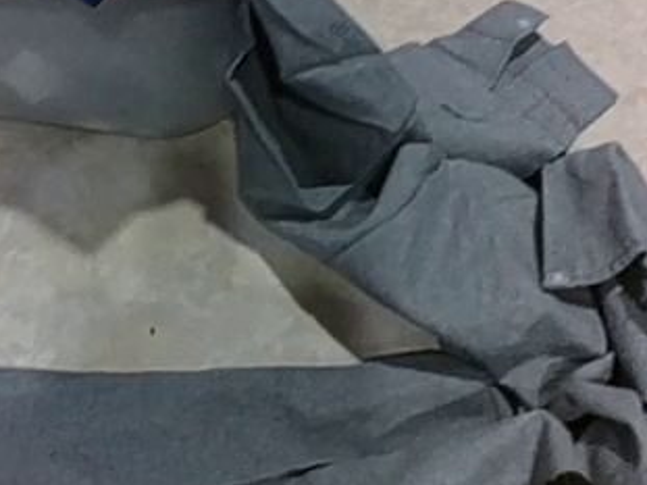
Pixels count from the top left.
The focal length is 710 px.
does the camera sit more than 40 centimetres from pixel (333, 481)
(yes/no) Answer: no
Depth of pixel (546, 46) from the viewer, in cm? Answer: Depth: 48.6 centimetres.
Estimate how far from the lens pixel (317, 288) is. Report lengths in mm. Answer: The depth is 373 millimetres.
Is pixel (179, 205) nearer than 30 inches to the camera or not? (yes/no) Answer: yes
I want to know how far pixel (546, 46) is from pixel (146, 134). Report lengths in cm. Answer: Just about 29.1 centimetres.
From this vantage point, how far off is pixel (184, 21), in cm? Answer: That's 31.0 centimetres.
